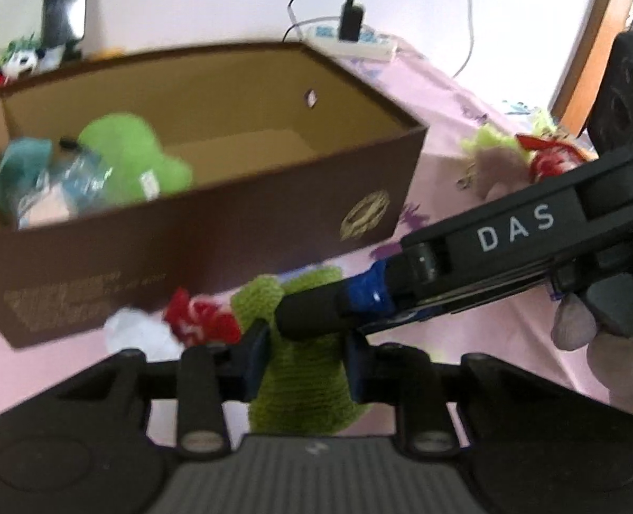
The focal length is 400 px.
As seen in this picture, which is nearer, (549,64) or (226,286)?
(226,286)

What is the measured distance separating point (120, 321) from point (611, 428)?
9.15 inches

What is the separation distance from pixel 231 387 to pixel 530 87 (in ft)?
4.846

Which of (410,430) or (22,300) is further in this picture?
(22,300)

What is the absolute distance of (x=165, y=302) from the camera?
24.5 cm

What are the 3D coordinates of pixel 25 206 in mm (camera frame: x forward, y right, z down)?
(228, -212, -33)

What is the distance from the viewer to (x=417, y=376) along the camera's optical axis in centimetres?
8.9

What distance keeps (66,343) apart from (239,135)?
287 mm

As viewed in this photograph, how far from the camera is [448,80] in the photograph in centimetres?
64.5

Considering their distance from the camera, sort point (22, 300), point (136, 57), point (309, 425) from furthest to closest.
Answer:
1. point (136, 57)
2. point (22, 300)
3. point (309, 425)

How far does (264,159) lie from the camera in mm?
396

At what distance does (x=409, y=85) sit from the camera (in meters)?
0.604

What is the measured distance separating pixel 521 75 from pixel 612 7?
1.949 ft

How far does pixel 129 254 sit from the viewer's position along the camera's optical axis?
193mm

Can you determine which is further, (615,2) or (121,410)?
(615,2)

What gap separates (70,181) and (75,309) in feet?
0.314

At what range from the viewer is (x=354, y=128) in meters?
0.340

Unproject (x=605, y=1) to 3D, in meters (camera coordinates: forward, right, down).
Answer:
(0.946, 1.110, -0.952)

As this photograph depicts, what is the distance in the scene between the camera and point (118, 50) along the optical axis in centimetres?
54.5

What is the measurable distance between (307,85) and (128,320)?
0.300 metres

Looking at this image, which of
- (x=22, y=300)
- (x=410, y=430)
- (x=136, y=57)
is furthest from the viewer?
(x=136, y=57)

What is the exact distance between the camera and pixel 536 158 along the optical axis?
0.378m

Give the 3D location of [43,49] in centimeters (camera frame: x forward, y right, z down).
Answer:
(42.4, -41.4, -30.2)
